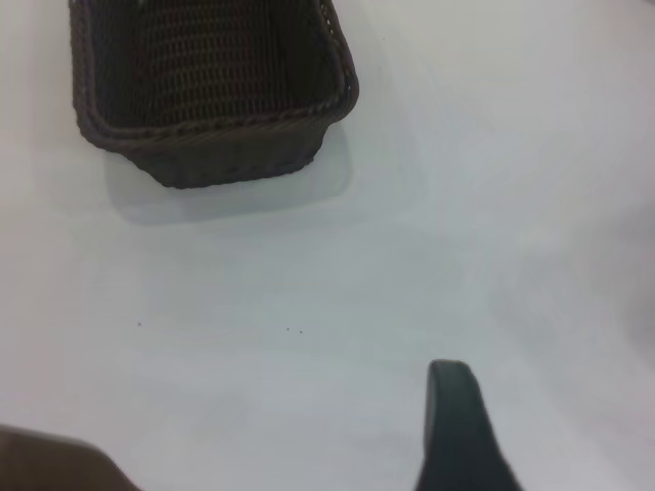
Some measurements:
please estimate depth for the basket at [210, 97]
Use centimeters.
About 55.9 centimeters from the camera.
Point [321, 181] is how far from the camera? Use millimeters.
I'd estimate 533 millimeters.
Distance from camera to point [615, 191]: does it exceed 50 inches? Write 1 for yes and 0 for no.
0
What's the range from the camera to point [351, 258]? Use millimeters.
Its depth is about 496 millimeters.
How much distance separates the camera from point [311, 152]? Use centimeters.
I'd say 51.0 centimeters.
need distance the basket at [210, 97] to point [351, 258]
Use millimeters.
Looks like 199 millimeters.
